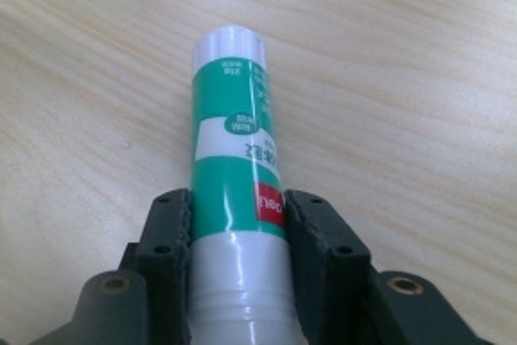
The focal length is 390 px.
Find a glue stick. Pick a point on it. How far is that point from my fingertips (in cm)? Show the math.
Where the fingertips would meet: pixel (234, 229), depth ≈ 11.2 cm
Glue stick: pixel (243, 317), depth ≈ 7.8 cm
Ahead = object depth − fingertip depth = 7.8 − 11.2 = -3.4 cm
Right of the fingertips ≈ -0.1 cm
Down from the fingertips ≈ 1.5 cm
Distance = √(ahead² + right² + down²) = √((-3.4)² + (-0.1)² + 1.5²) = 3.7 cm
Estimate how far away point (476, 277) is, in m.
0.112
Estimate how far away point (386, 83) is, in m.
0.147
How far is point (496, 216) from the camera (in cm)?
12.1
